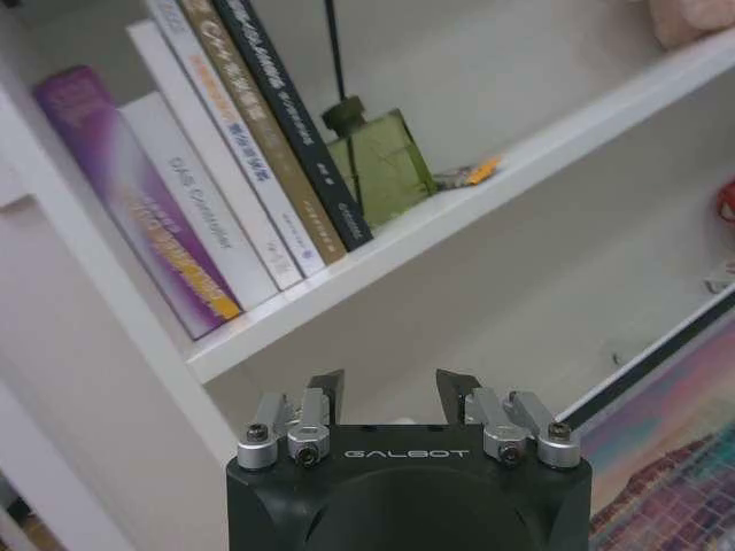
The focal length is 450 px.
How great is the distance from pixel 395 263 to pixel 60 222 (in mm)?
205

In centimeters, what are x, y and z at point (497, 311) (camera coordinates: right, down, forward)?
(17.5, 4.0, 61.2)

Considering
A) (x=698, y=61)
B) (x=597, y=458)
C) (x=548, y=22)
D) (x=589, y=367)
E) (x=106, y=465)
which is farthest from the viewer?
(x=589, y=367)

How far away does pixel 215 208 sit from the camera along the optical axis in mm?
331

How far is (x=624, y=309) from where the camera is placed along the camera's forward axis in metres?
0.675

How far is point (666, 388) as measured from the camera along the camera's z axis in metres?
0.286

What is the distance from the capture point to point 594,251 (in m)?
0.649

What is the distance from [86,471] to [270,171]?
407 mm

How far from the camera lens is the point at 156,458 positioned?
0.511 meters

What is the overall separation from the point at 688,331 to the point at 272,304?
10.84 inches

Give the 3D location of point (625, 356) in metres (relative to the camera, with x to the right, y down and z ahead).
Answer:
(0.358, 0.104, 0.626)

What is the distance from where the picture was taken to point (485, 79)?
1.900 ft

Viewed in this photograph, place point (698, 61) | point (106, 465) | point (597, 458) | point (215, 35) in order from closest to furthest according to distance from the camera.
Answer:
point (597, 458) → point (215, 35) → point (698, 61) → point (106, 465)

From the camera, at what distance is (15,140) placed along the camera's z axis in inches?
9.69

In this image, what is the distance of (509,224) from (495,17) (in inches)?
10.47

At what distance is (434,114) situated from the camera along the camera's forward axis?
0.564 metres

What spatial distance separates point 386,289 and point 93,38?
1.339 ft

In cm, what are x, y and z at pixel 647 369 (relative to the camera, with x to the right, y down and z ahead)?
(17.4, 5.4, 28.0)

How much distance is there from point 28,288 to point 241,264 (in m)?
0.284

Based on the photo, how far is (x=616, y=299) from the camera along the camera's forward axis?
2.192 ft

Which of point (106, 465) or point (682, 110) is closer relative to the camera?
point (106, 465)

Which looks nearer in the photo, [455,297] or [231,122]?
[231,122]

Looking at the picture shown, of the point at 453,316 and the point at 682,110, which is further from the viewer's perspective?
the point at 682,110
